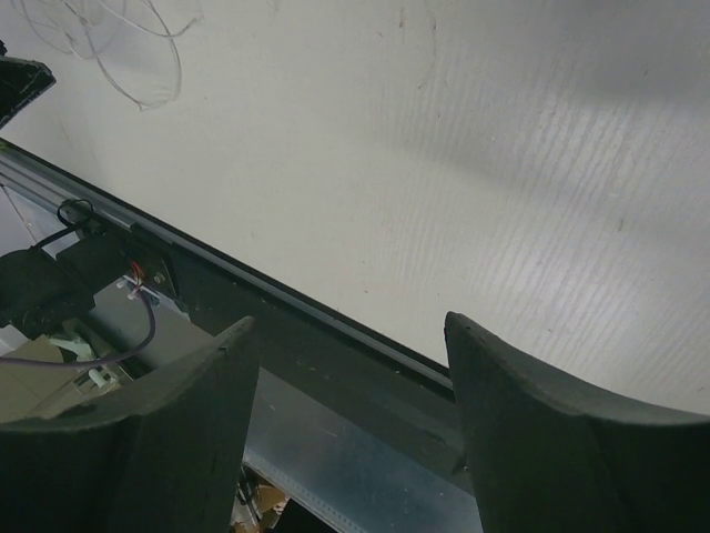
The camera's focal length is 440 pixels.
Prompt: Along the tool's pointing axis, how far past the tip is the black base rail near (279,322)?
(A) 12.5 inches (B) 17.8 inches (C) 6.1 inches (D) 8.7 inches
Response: C

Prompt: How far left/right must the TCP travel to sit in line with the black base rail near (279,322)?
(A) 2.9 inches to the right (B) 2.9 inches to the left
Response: B

